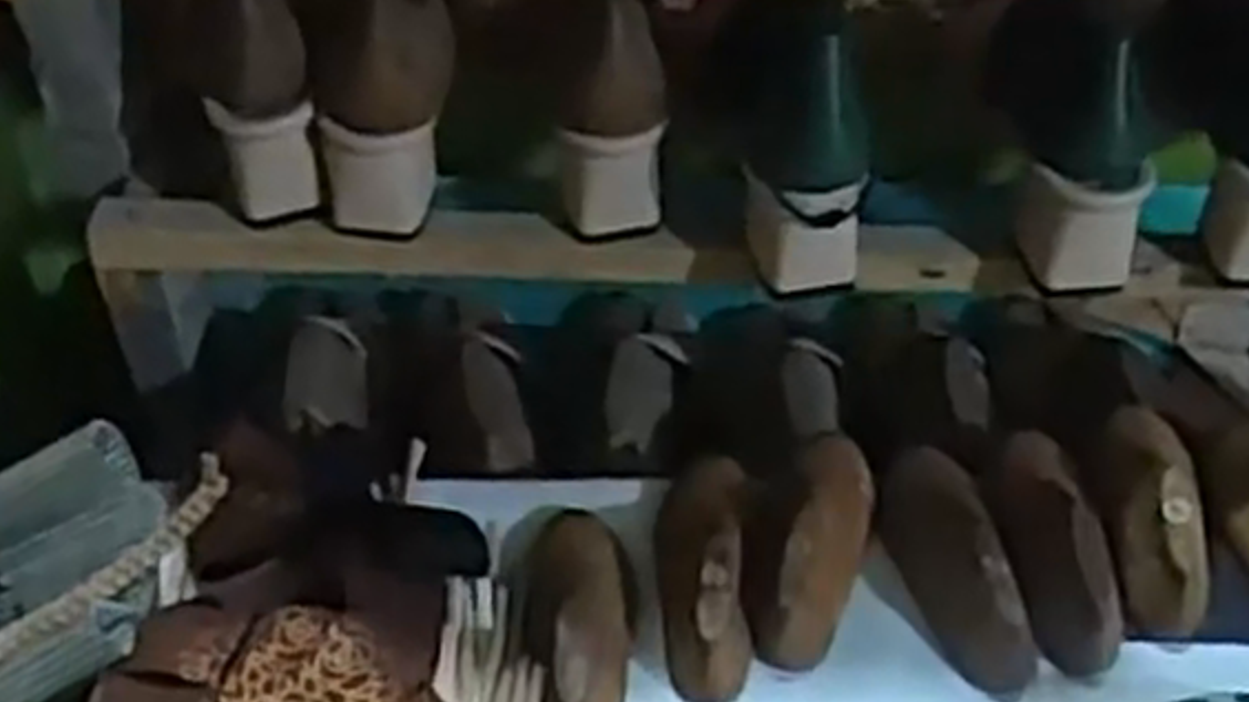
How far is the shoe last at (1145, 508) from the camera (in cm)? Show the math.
Opposite edges: (1129, 405), (1181, 638)
Physical size: about 11.8 cm
Size in the image = sqrt((1181 - 1129)^2 + (638 - 405)^2) = 239 px
Focal length: about 1650 px
Depth = focal length * physical size / size in the image = 1650 * 11.8 / 239 = 81.5 cm
